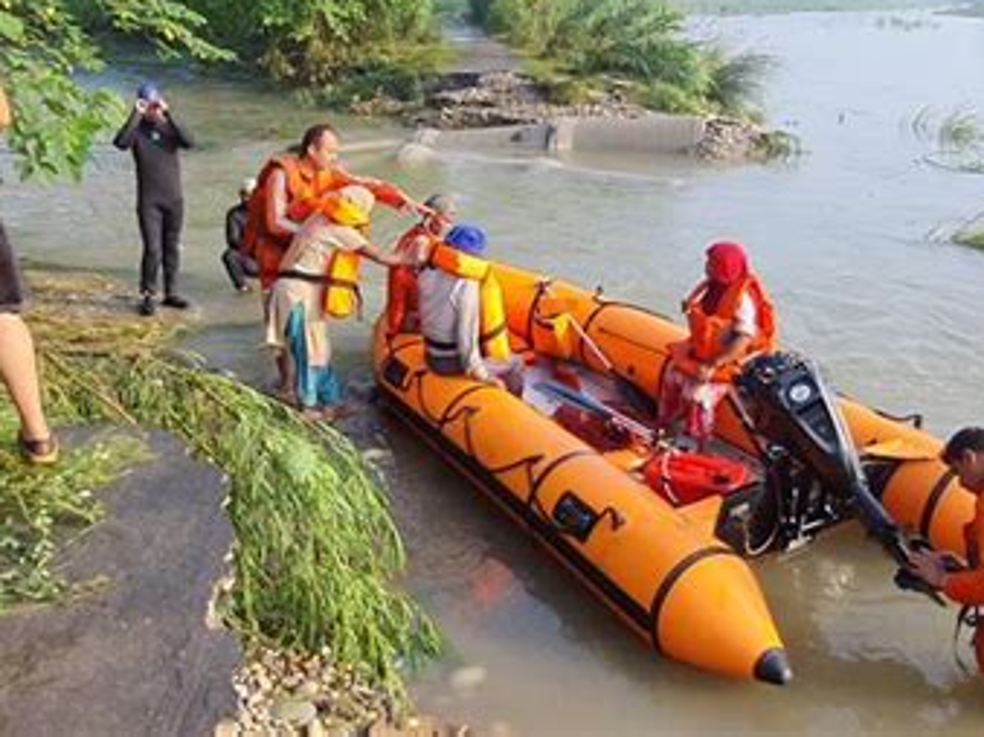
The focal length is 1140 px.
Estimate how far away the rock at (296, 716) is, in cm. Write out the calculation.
Endpoints: (271, 714), (316, 714)
Actual span ≈ 12.6 cm
Span in the image = 316 − 271 = 45 px
Depth = focal length × actual span / span in the image = 1140 × 12.6 / 45 = 319.2 cm
